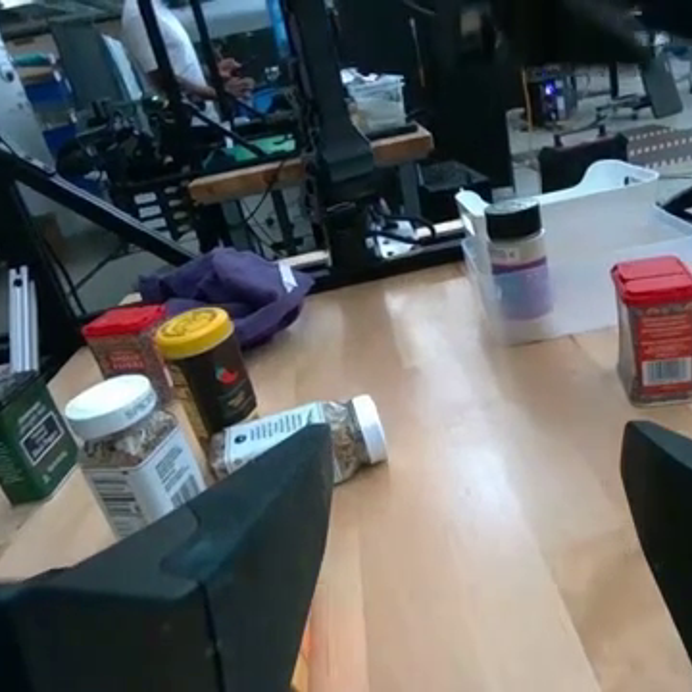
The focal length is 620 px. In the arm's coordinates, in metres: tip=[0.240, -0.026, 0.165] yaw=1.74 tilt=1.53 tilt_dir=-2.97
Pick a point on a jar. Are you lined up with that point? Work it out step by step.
Jar: at (139, 460)
Spot straight below the gripper: below the picture
Offset right in the picture ~ -0.185 m
Offset up in the picture ~ 0.191 m
Picture right, in the arm's axes = (cos(yaw), sin(yaw)) = (cos(1.74), sin(1.74)) = (-0.168, 0.986)
Picture up, in the arm's axes = (-sin(yaw), cos(yaw)) = (-0.986, -0.168)
Move = offset right * picture right + offset up * picture up = -0.185 * (-0.168, 0.986) + 0.191 * (-0.986, -0.168) = (-0.157, -0.214) m
New position = tip + move = (0.240, -0.026) + (-0.157, -0.214) = (0.083, -0.240) m
Length of the move = sqrt((-0.157)**2 + (-0.214)**2) = 0.265 m
Lined up (within 0.02 m)? 0.265 >= 0.02, so no
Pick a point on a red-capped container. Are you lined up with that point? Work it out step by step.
Red-capped container: at (656, 281)
Spot straight below the gripper: below the picture
Offset right in the picture ~ 0.128 m
Offset up in the picture ~ 0.287 m
Picture right, in the arm's axes = (cos(yaw), sin(yaw)) = (cos(1.74), sin(1.74)) = (-0.168, 0.986)
Picture up, in the arm's axes = (-sin(yaw), cos(yaw)) = (-0.986, -0.168)
Move = offset right * picture right + offset up * picture up = 0.128 * (-0.168, 0.986) + 0.287 * (-0.986, -0.168) = (-0.304, 0.078) m
New position = tip + move = (0.240, -0.026) + (-0.304, 0.078) = (-0.064, 0.052) m
Length of the move = sqrt((-0.304)**2 + 0.078**2) = 0.314 m
Lined up (within 0.02 m)? 0.314 >= 0.02, so no
